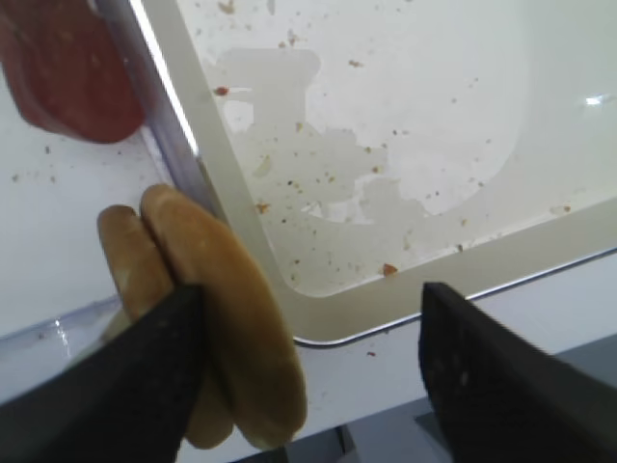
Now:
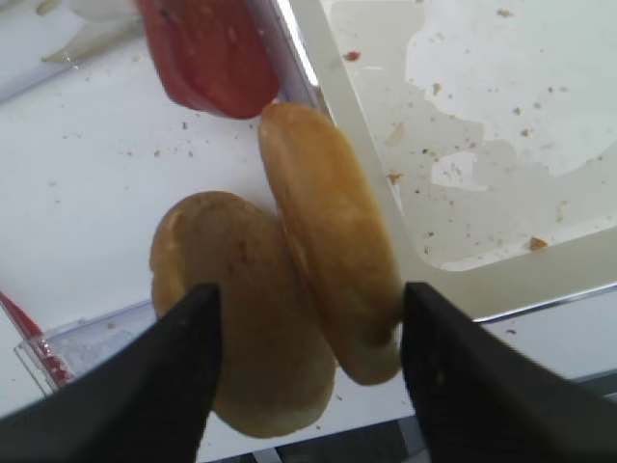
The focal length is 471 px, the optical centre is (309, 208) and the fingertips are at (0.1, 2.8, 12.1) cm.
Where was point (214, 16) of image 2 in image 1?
[75, 42]
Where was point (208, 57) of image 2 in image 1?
[66, 81]
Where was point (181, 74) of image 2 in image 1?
[33, 95]
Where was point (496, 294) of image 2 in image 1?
[351, 317]
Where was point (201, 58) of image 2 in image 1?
[57, 80]
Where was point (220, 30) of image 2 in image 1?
[81, 56]
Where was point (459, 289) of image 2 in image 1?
[320, 314]
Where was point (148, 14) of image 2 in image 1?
[2, 37]
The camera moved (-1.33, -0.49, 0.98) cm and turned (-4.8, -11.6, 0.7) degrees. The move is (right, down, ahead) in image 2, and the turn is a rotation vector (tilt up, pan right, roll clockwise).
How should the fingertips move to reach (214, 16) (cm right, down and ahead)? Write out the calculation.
In image 1: (75, 42)
Lens distortion: small
Corrected for the turn = (75, 42) rotated by (4.8, 11.6, -0.7) degrees = (177, 13)
Shift in x = 177 − 214 = -37 px
Pixels from centre = 177 − 309 = -132 px
Depth = (focal length × move right − pixels from centre × move ahead) / shift = (471 × (-1.33) − (-132) × 0.98) / (-37) = (-626.43 − (-129.36)) / (-37) = -497.07 / (-37) = 13.4 cm
Right of the camera = (x − centre x) × depth / focal length = (214 − 309) × 13.4 / 471 = -2.7 cm
Down from the camera = (y − centre y) × depth / focal length = (16 − 208) × 13.4 / 471 = -5.5 cm
Offset = (right, down, depth) − fingertips = (-2.7, -5.5, 13.4) − (0.1, 2.8, 12.1) = (-2.8, -8.3, 1.3) cm
Between the fingers? no
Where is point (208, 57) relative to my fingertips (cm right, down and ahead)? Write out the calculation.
In image 1: (66, 81)
Lens distortion: small
Corrected for the turn = (66, 81) rotated by (4.8, 11.6, -0.7) degrees = (171, 52)
Shift in x = 171 − 208 = -37 px
Pixels from centre = 171 − 309 = -138 px
Depth = (focal length × move right − pixels from centre × move ahead) / shift = (471 × (-1.33) − (-138) × 0.98) / (-37) = (-626.43 − (-135.24)) / (-37) = -491.19 / (-37) = 13.3 cm
Right of the camera = (x − centre x) × depth / focal length = (208 − 309) × 13.3 / 471 = -2.9 cm
Down from the camera = (y − centre y) × depth / focal length = (57 − 208) × 13.3 / 471 = -4.3 cm
Offset = (right, down, depth) − fingertips = (-2.9, -4.3, 13.3) − (0.1, 2.8, 12.1) = (-3.0, -7.1, 1.2) cm
Between the fingers? no
